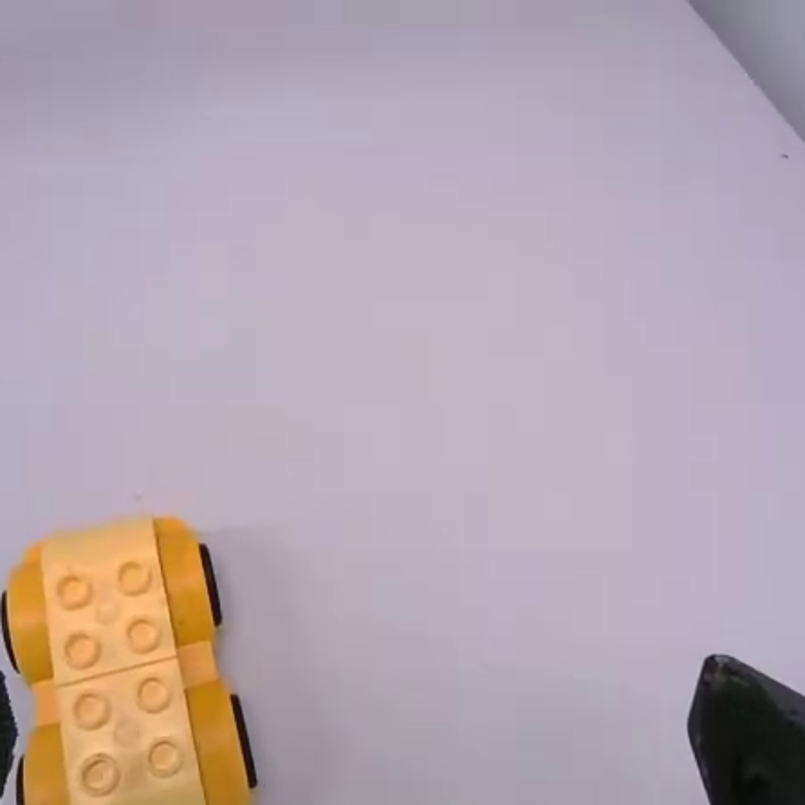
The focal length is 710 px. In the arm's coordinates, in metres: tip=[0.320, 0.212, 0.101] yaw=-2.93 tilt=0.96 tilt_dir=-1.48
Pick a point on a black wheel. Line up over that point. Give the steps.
Black wheel: at (204, 551)
Going straight down, the gripper lands at: (281, 769)
Gap right in the image ≈ -0.027 m
Gap up in the image ≈ 0.061 m
Image right, in the arm's axes = (cos(yaw), sin(yaw)) = (cos(-2.93), sin(-2.93)) = (-0.978, -0.210)
Image up, in the arm's axes = (-sin(yaw), cos(yaw)) = (0.210, -0.978)
Move = gap right × image right + gap up × image up = -0.027 × (-0.978, -0.210) + 0.061 × (0.210, -0.978) = (0.039, -0.054) m
Target = tip + move = (0.320, 0.212) + (0.039, -0.054) = (0.359, 0.158) m
Distance to move = √(0.039² + (-0.054)²) = 0.067 m
Already lined up (within 0.02 m)? 0.067 ≥ 0.02, so no
